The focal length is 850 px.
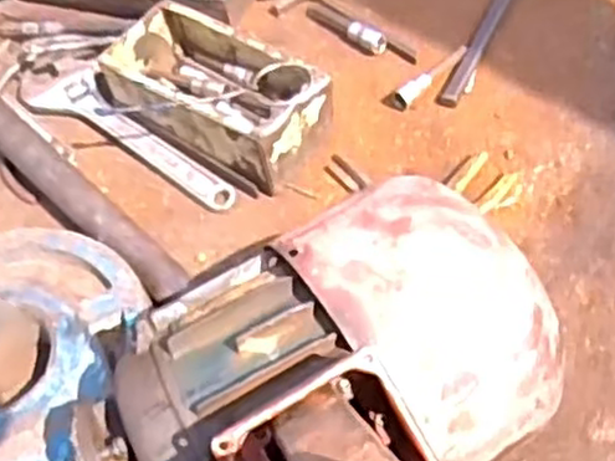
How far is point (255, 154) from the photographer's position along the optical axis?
76.3 cm

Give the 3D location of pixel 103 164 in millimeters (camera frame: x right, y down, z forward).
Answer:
(-198, -63, 863)

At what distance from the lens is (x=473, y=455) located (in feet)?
1.65

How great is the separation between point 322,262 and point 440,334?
0.272ft

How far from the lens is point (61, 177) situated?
0.79 metres

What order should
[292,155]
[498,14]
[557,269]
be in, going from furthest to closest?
[498,14] > [292,155] > [557,269]

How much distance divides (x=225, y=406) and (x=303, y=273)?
0.09m

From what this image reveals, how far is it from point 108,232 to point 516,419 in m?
0.40

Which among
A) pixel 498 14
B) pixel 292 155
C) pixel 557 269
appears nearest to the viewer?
pixel 557 269

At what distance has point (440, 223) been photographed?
1.683ft

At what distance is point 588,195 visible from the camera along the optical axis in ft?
2.48

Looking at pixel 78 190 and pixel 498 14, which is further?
pixel 498 14

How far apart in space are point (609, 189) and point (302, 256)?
36.6 centimetres

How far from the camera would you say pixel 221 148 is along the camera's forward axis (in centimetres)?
79.6

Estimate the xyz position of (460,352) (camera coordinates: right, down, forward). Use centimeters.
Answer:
(8.9, 7.1, 48.7)

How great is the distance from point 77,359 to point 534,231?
0.39 m

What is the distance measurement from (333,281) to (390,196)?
7.6 cm

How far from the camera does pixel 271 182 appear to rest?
0.78 metres

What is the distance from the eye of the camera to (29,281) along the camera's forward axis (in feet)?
2.36

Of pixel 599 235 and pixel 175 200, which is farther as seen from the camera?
pixel 175 200

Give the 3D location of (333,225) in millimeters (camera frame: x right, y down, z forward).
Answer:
(17, -3, 537)

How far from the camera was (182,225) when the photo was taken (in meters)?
0.80
